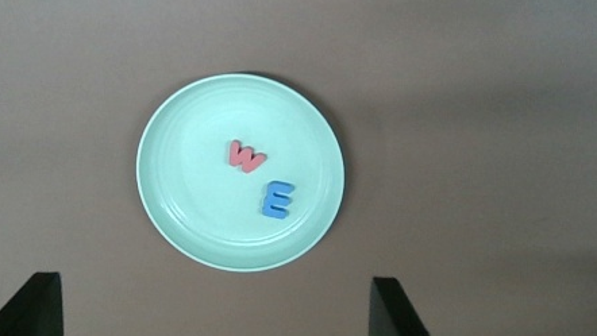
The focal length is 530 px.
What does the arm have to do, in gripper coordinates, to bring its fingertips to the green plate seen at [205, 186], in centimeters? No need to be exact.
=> Left: 3 centimeters, down: 5 centimeters, forward: 36 centimeters.
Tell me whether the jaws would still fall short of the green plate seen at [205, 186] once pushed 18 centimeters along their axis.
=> Yes.
